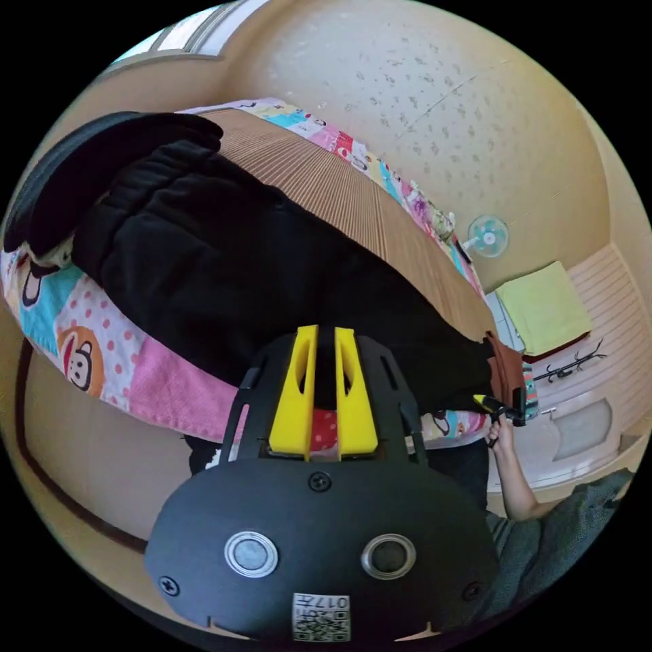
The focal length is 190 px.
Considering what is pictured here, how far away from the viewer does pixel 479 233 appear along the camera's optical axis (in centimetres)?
106.8

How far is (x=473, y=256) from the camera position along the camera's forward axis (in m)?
1.431

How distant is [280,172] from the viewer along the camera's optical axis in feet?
1.012

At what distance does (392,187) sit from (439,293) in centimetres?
69.6

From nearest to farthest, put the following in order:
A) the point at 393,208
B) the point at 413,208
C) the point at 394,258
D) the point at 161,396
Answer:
the point at 161,396
the point at 394,258
the point at 393,208
the point at 413,208

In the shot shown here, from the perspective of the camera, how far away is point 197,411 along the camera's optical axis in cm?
12.9

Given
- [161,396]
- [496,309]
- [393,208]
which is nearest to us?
[161,396]

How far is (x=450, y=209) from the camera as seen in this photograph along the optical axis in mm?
1163

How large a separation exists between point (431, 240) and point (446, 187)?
0.798m

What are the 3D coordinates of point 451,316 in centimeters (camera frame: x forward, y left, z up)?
(55.3, -40.2, 5.6)

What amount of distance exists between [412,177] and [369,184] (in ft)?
2.819

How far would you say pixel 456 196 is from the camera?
1053mm

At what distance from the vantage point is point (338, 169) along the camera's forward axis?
478 mm

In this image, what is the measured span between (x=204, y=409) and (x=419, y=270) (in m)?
0.580

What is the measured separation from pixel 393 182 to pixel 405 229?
0.635 meters

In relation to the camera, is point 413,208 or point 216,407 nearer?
point 216,407

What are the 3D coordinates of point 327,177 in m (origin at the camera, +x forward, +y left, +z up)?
(0.404, 0.007, 0.407)

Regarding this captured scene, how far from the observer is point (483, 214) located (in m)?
1.093

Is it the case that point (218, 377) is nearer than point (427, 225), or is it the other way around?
point (218, 377)

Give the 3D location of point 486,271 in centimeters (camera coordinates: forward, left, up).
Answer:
(156.1, -166.5, 65.6)

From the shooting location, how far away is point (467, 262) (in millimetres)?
1210

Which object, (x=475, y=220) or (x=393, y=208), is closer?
(x=393, y=208)

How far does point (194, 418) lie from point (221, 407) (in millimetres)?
27
